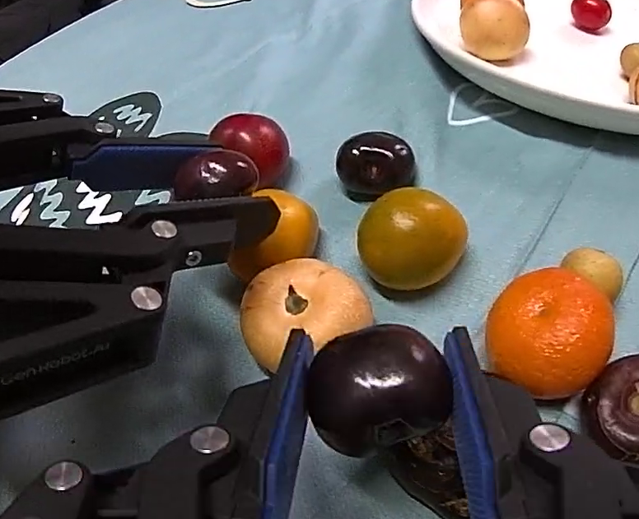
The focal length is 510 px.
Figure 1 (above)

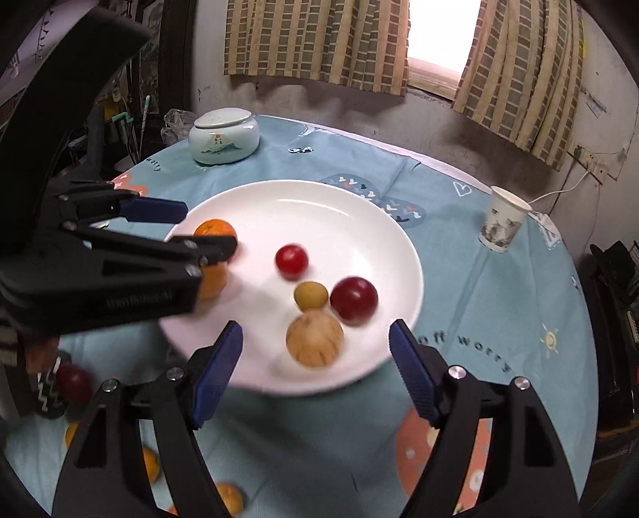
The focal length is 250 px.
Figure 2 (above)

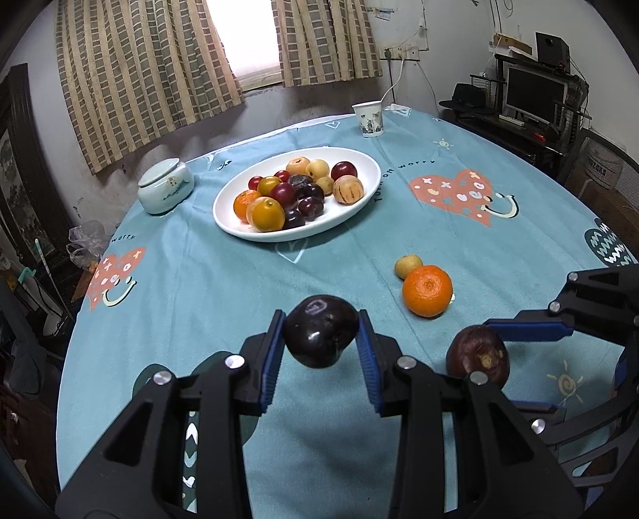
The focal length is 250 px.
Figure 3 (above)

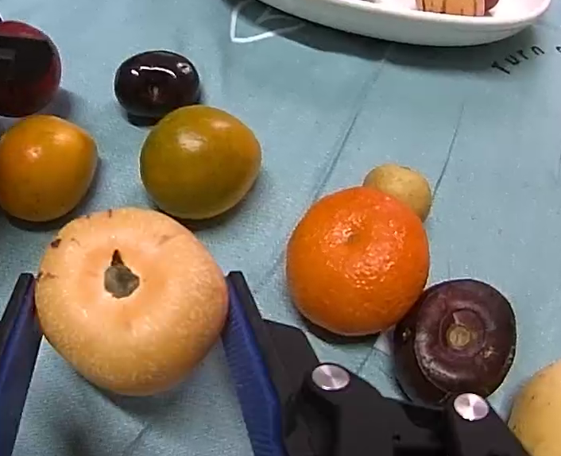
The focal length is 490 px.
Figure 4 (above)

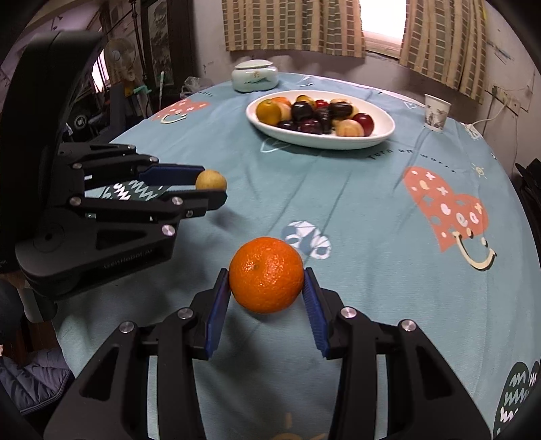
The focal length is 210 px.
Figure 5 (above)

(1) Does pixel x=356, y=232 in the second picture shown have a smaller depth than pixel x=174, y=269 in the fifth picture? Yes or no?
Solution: no
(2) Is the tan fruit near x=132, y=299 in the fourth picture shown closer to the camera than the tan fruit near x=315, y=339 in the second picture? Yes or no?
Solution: yes
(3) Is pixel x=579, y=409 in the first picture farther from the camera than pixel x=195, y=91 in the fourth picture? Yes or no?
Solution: no
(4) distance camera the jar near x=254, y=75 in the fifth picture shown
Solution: 45.0 cm
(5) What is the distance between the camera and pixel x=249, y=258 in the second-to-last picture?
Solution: 16.7 cm
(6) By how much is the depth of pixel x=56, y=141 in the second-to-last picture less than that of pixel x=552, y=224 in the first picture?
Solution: 5.6 cm
